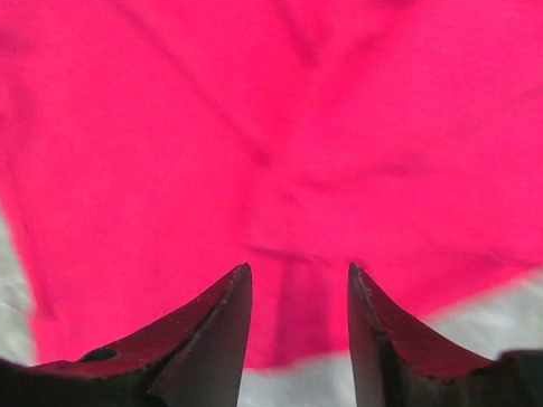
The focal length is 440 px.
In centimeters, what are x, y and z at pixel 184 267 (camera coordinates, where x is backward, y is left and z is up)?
(-20.6, 4.0, -3.0)

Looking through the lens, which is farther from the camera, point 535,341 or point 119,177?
point 535,341

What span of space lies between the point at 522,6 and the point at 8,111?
214 millimetres

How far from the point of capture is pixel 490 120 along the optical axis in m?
0.19

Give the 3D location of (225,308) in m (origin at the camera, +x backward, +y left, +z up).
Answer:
(-0.108, 0.011, -0.026)

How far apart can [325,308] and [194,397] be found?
0.14 metres

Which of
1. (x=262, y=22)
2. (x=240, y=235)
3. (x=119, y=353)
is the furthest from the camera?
(x=240, y=235)

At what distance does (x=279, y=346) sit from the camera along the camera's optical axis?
0.22 meters

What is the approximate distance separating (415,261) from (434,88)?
0.08 meters

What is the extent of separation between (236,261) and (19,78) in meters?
0.12

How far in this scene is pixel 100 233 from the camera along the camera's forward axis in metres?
0.20

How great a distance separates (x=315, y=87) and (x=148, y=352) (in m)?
0.14

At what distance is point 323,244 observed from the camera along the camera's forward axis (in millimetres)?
204

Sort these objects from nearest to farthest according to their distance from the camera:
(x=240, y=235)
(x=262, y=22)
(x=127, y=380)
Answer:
1. (x=127, y=380)
2. (x=262, y=22)
3. (x=240, y=235)

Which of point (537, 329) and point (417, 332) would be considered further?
point (537, 329)

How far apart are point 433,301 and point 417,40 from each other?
12.2 cm

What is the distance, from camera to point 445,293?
0.21 m

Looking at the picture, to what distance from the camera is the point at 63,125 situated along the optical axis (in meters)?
0.19

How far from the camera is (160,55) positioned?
18.3 cm

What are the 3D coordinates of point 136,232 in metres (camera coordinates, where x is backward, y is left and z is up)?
(-0.202, 0.060, -0.013)

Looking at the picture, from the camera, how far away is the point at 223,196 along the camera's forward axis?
0.20m

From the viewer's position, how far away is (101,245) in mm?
203

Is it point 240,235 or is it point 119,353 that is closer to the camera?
point 119,353
